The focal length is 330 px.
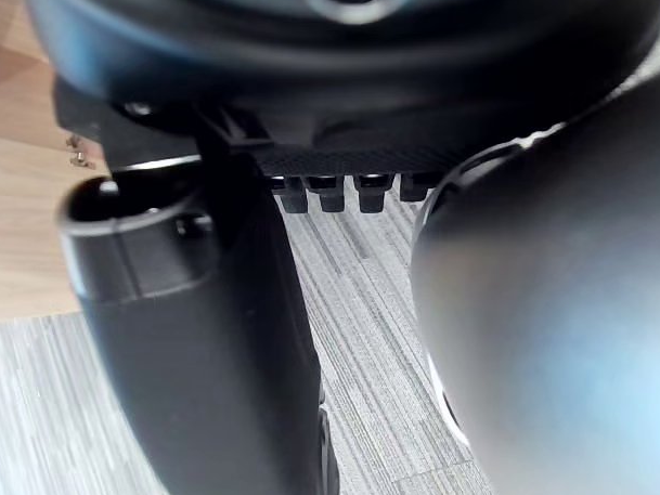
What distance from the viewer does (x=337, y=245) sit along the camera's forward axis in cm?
71.6

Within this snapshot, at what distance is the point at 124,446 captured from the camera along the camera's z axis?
1.162 meters

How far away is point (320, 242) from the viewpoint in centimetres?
73.9

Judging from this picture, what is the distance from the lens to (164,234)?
0.136 feet

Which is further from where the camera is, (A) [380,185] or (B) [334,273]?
(B) [334,273]

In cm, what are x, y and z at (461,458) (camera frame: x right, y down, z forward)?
(24.1, 38.8, 59.0)

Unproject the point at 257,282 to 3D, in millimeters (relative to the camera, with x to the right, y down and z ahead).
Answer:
(-11, 6, 52)

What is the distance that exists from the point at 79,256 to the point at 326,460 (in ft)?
0.257

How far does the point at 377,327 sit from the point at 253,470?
2.094 feet

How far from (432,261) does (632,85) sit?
0.054 m

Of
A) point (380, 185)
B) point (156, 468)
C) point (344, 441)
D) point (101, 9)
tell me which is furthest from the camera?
point (344, 441)

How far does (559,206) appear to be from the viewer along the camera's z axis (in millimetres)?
44

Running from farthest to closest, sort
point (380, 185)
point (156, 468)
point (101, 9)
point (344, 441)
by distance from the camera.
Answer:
point (344, 441), point (380, 185), point (156, 468), point (101, 9)

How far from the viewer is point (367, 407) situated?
0.685 m

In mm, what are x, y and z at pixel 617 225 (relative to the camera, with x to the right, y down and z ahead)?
(35, -3, 39)

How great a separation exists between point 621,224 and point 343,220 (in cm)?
67.1

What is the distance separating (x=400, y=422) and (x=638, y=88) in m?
0.706

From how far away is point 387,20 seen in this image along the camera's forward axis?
0.121 feet

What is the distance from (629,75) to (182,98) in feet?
0.237

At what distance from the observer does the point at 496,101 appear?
0.047m

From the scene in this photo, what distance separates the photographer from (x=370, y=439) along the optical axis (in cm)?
68.3

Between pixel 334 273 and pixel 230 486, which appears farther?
pixel 334 273

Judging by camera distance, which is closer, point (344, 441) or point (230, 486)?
point (230, 486)
